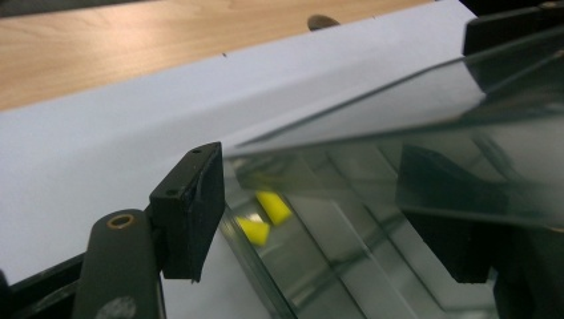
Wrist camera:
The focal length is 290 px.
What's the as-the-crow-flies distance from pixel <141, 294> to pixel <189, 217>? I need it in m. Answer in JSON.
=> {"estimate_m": 0.027}
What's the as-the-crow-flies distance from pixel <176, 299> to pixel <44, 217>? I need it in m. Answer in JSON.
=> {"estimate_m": 0.079}
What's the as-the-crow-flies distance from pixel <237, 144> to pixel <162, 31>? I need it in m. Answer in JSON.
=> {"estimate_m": 0.142}
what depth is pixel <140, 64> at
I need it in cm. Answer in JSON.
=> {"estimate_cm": 23.3}
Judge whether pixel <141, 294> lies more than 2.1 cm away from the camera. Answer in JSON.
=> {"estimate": true}
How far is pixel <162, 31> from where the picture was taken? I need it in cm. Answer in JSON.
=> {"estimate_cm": 25.7}
